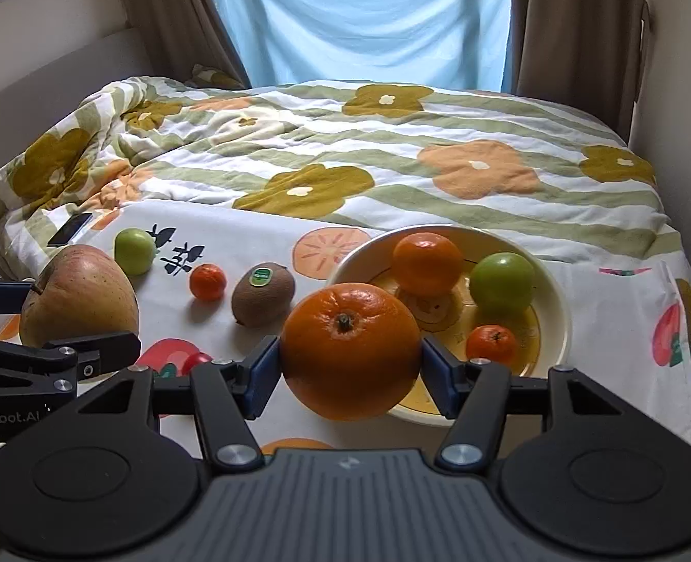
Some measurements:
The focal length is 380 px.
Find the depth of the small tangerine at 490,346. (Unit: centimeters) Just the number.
25.6

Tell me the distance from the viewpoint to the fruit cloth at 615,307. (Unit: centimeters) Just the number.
29.9

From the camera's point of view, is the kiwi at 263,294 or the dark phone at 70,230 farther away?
dark phone

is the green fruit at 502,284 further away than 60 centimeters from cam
No

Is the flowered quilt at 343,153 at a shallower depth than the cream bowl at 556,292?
No

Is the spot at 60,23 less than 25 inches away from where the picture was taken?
No

